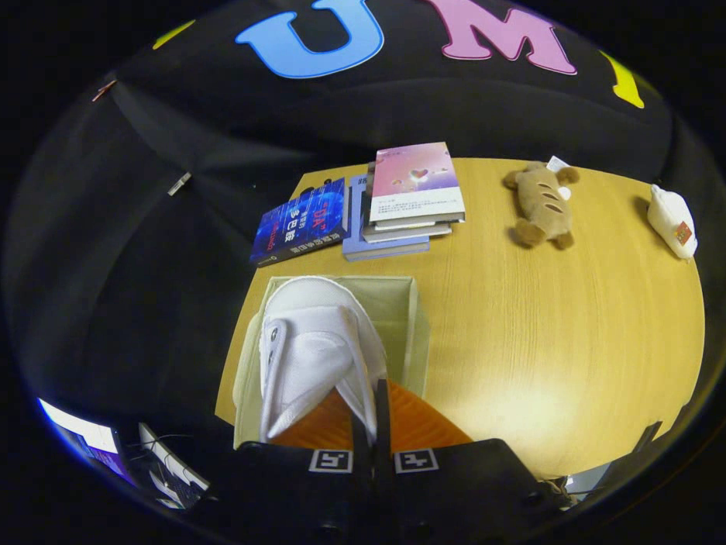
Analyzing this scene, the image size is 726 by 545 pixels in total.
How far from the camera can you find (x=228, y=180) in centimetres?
80.7

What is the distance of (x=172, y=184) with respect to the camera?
0.658 m

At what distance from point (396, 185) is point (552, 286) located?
0.346 meters

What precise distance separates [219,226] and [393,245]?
75.1 centimetres

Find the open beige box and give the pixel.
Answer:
(417, 327)

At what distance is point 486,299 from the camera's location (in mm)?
379

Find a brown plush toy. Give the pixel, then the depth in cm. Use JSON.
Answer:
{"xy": [541, 203], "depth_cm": 35.7}

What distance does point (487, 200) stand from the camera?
1.566 ft

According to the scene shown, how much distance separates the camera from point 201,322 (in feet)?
2.493

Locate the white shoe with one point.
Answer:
(314, 351)

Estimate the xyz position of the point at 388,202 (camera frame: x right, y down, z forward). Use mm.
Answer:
(43, -138, 422)

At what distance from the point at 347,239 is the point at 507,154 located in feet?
1.707

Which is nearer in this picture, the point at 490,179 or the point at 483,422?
the point at 483,422

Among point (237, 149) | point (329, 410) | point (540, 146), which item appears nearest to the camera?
point (329, 410)

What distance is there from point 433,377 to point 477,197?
423 millimetres

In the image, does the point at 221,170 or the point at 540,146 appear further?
the point at 221,170

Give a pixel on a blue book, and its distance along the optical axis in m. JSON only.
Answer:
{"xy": [301, 222], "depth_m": 0.528}

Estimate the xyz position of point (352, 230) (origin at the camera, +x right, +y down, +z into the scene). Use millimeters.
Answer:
(-21, -93, 486)

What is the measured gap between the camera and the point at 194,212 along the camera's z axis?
75.9cm

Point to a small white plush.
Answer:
[673, 221]

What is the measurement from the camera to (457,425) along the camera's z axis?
0.958 feet

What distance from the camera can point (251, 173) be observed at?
794mm

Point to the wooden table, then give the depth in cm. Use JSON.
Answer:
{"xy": [568, 343], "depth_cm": 28.5}
